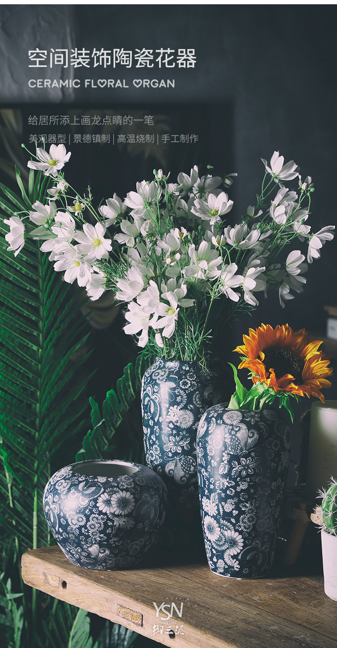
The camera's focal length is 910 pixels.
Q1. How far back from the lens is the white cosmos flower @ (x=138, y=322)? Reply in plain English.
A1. It's roughly 1.3m from the lens.

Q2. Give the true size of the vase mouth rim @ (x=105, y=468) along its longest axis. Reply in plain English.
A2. About 0.1m, I think.

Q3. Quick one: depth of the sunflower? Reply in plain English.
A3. 1.3m.

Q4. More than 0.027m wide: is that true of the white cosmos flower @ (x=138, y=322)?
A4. yes

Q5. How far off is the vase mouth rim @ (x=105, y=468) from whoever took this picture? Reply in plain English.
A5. Its depth is about 1.3m.

